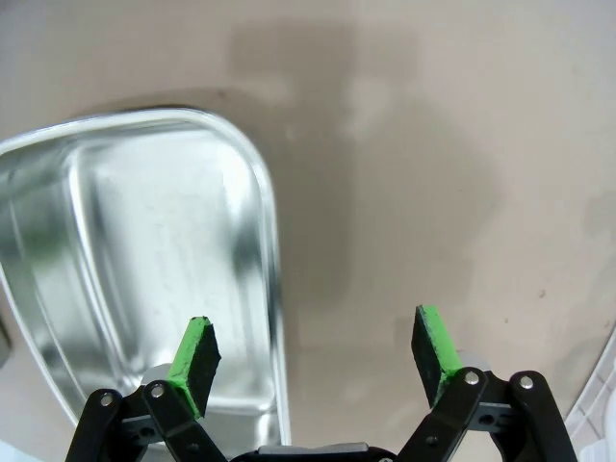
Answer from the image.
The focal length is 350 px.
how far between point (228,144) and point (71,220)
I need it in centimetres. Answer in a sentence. I'd say 9.9cm.
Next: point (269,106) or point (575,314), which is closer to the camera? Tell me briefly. Point (269,106), by the look of it.
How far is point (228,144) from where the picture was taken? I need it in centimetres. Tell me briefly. About 14.2cm.
